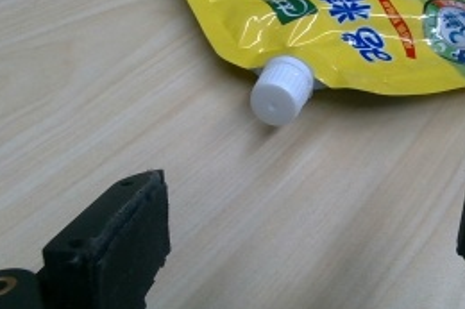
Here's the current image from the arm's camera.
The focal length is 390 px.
Input: Vertical direction only, in the image: which way is the white cap near [281, 91] from the yellow pouch, up or down?
Output: Down.
Input: With the white cap near [281, 91] as the reference, is the yellow pouch to its left or right in the image?
Output: Right.
Input: is the white cap near [281, 91] narrow enough for a gripper opening of 4 centimetres? (yes/no)
Output: Yes.
